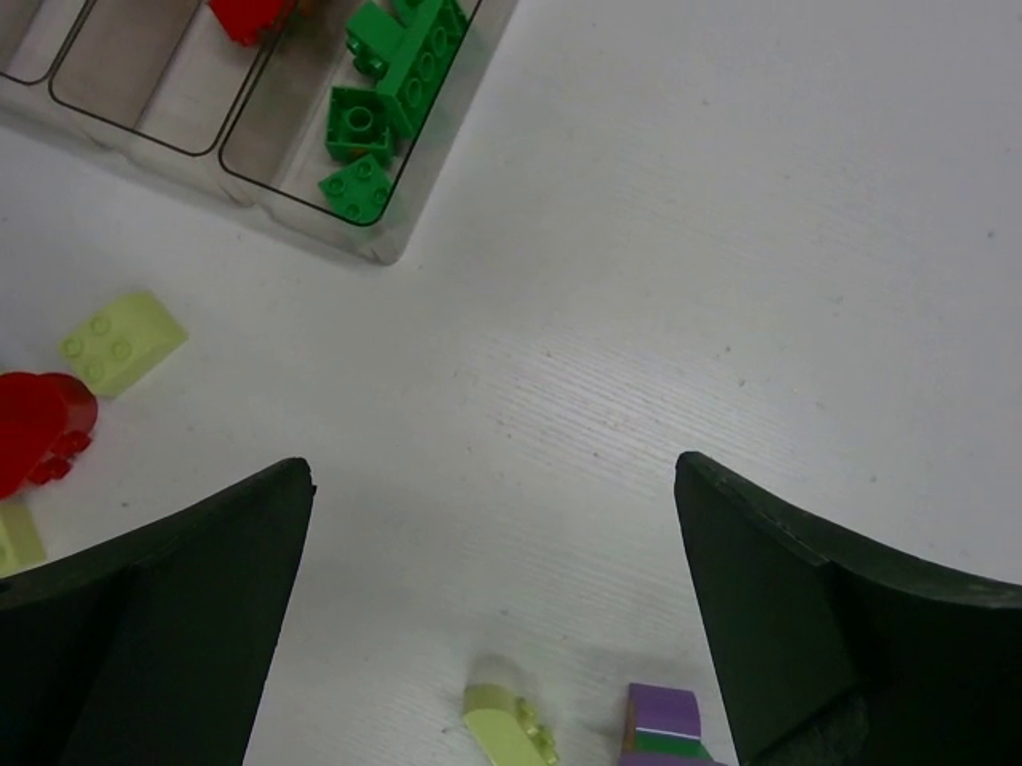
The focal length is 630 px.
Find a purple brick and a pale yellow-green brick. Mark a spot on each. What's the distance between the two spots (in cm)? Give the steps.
Purple brick: at (658, 710), depth: about 29.7 cm
Pale yellow-green brick: at (23, 551), depth: about 29.5 cm
Offset across the image: about 31.1 cm
Depth offset = 29.7 - 29.5 = 0.2 cm
Total distance = sqrt(offset across the image^2 + depth offset^2) = sqrt(31.1^2 + 0.2^2) = 31.1 cm
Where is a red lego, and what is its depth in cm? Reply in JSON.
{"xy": [48, 410], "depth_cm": 28.2}
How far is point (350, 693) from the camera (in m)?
0.305
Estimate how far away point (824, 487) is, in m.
0.326
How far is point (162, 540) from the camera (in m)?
0.094
